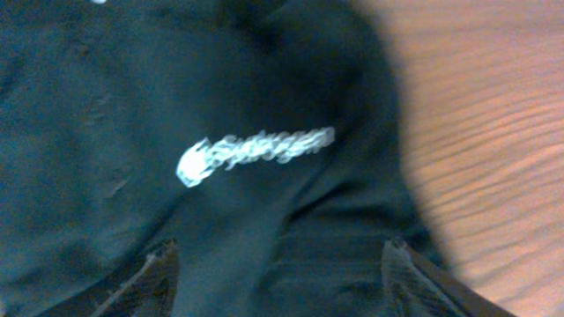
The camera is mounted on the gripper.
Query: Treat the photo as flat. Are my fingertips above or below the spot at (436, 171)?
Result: Below.
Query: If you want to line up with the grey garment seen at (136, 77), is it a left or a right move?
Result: Left.
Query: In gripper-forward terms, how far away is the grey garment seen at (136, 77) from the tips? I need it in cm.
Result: 11.5 centimetres.
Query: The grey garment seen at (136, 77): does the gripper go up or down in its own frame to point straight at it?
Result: Up.
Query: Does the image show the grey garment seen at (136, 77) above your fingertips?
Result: Yes.
